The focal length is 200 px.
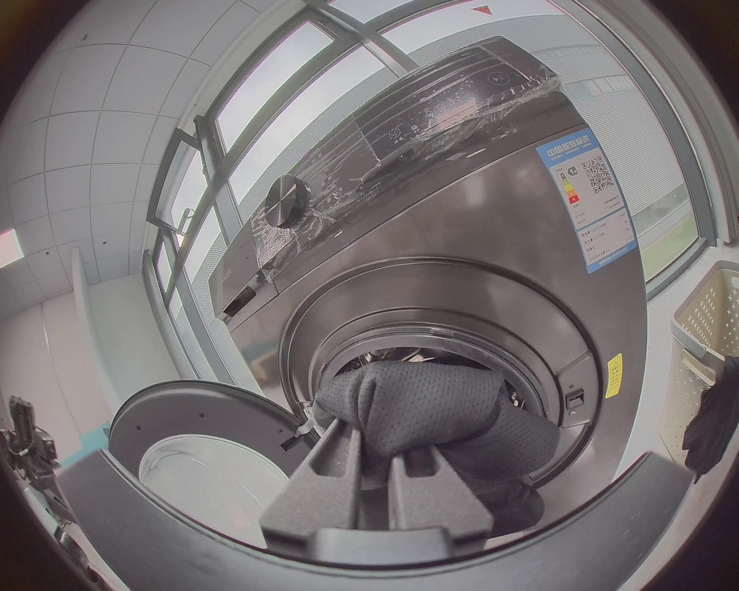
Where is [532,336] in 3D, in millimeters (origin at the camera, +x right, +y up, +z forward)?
(150, -38, 150)

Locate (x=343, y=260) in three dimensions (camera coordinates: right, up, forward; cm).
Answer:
(-2.6, 3.4, 19.8)

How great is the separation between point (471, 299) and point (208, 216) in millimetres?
2174

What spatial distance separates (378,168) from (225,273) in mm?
293

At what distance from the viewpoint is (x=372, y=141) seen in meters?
0.15

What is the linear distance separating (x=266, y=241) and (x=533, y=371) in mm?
331

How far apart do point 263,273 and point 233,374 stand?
2.40m

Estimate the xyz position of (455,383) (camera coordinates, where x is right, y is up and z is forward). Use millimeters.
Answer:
(35, -36, 74)

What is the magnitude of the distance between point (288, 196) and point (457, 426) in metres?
0.23

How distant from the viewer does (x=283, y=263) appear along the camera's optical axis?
224 mm

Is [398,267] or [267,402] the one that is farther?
[267,402]

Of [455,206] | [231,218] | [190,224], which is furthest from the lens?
[190,224]

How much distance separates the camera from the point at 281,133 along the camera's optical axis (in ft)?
3.33

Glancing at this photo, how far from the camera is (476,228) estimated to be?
0.14m

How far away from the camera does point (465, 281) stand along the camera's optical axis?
6.41 inches

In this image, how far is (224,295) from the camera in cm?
29.8

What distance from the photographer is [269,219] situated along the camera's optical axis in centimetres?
20.4

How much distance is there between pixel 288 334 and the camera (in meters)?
0.27

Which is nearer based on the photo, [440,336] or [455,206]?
[455,206]

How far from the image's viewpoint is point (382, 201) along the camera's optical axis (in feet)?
0.54

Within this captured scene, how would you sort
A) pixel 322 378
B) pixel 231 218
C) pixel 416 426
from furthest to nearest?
pixel 231 218, pixel 322 378, pixel 416 426

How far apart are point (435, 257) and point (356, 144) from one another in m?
0.13
